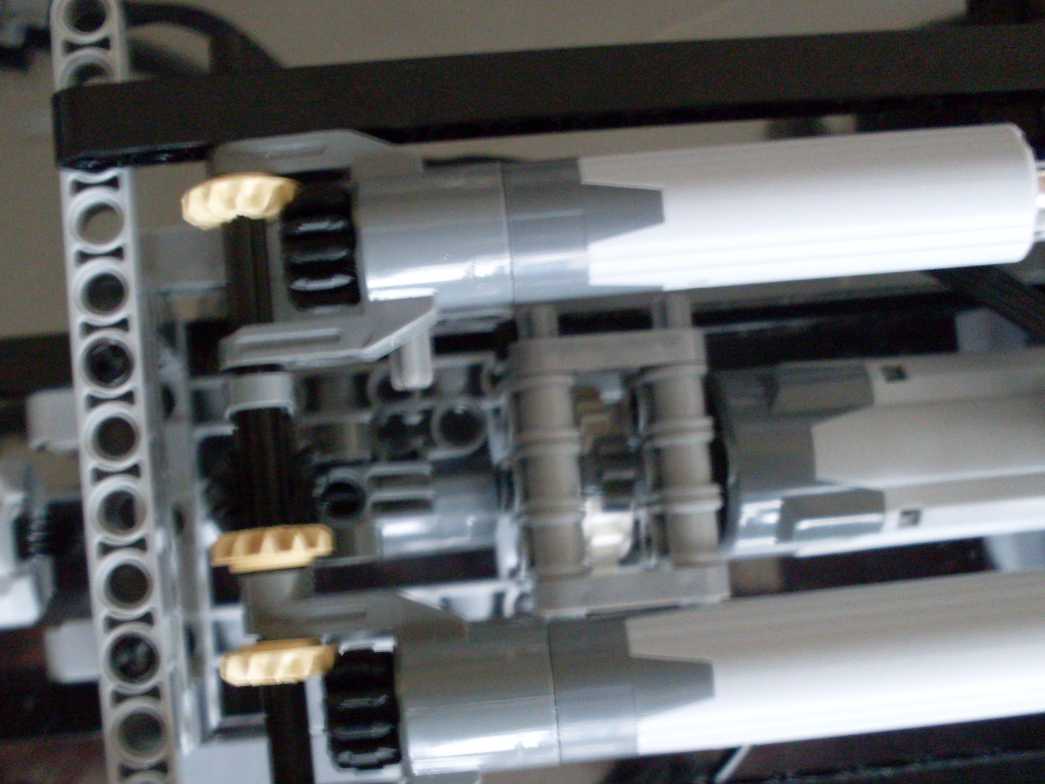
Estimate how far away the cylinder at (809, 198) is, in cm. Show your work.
Edge pixels: (589, 243), (1036, 206)
Real span ≈ 4.8 cm
Apparent span = √((1036 - 589)² + (243 - 206)²) = 449 px
Focal length ≈ 1510 px
Distance = focal length × real span / apparent span = 1510 × 4.8 / 449 = 16.1 cm
